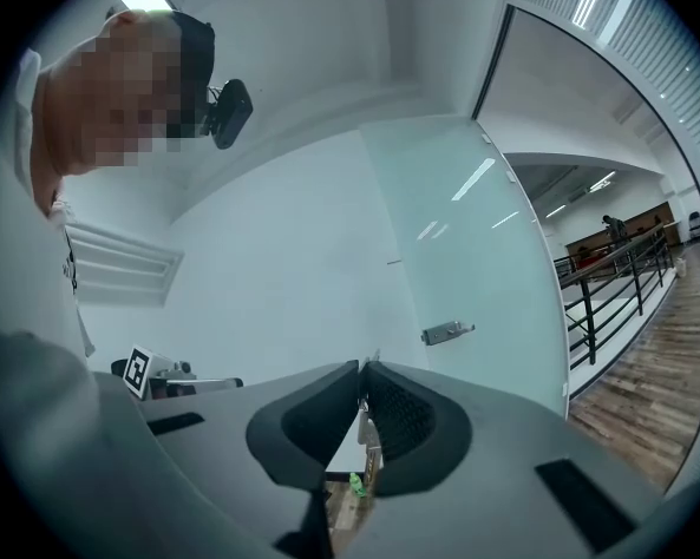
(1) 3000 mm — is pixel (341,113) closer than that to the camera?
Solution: yes
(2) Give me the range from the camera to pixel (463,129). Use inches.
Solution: 32.5 in or so.
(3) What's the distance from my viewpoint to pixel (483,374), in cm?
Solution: Depth: 65.5 cm.
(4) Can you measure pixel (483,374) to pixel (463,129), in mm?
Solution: Just about 1473 mm.
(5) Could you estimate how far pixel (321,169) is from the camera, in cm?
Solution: Around 105.3 cm.
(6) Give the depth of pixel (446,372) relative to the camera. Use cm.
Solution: Around 69.0 cm.
